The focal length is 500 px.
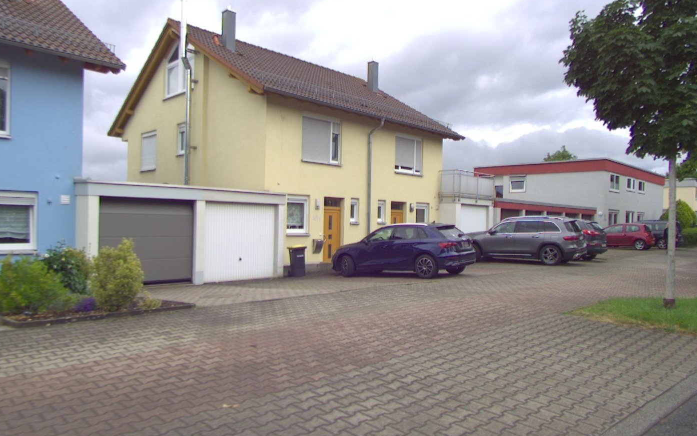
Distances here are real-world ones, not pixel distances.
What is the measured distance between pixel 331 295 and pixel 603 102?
580cm

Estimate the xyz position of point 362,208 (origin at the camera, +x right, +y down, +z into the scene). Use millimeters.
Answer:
(513, -334, 18788)

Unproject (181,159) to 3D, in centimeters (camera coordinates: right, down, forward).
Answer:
(-647, -218, 1883)

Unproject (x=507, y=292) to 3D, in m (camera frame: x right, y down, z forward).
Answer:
(3.02, 1.37, 9.70)

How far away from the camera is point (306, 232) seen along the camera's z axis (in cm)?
1667

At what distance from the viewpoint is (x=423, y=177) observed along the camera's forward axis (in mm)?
21571

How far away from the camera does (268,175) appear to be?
1553 centimetres

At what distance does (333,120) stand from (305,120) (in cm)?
131

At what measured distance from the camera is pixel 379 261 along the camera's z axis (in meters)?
13.7

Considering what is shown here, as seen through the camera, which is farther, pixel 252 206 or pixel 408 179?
pixel 408 179

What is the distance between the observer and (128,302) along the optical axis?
7769mm

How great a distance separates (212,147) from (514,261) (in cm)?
1173

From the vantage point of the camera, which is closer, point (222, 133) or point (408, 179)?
point (222, 133)

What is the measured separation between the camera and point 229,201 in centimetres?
1368

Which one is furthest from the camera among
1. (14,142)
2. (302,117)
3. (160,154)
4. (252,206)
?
(160,154)

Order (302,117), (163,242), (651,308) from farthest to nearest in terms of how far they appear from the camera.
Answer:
(302,117) > (163,242) > (651,308)

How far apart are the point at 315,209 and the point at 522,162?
27926mm

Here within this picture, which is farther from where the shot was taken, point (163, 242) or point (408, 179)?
point (408, 179)

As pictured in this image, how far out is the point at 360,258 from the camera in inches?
558

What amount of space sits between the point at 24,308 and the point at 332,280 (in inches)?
291

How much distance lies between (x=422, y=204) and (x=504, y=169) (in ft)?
72.0

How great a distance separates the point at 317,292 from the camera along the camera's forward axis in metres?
9.16

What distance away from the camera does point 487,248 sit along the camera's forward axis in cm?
1895
